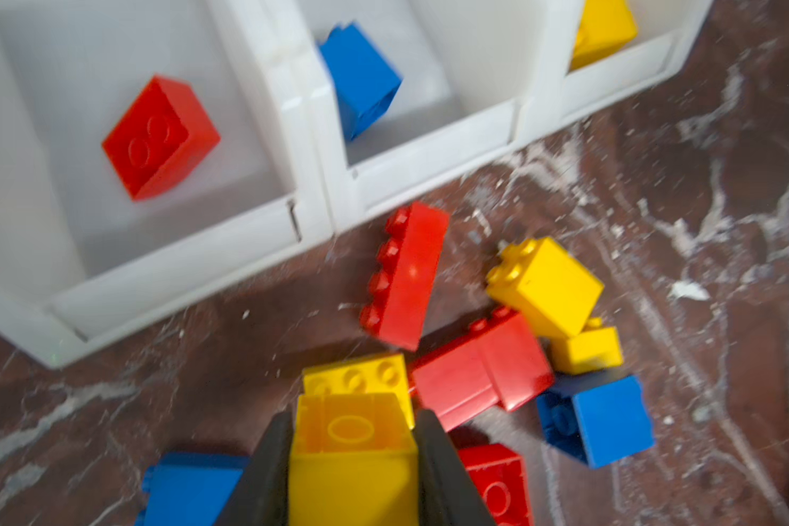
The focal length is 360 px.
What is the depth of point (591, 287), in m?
0.186
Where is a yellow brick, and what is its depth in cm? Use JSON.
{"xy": [353, 485], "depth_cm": 7.8}
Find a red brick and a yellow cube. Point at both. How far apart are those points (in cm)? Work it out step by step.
Red brick: pixel (159, 136), depth ~ 16.3 cm
Yellow cube: pixel (602, 25), depth ~ 21.6 cm
Gap in the image plane ~ 24.9 cm
Depth gap = 21.6 - 16.3 = 5.3 cm
Total distance = sqrt(gap in the image plane**2 + depth gap**2) = sqrt(24.9**2 + 5.3**2) = 25.5 cm
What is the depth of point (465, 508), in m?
0.062
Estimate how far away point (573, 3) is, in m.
0.155
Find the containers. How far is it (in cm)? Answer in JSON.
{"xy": [311, 92], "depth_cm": 12.4}
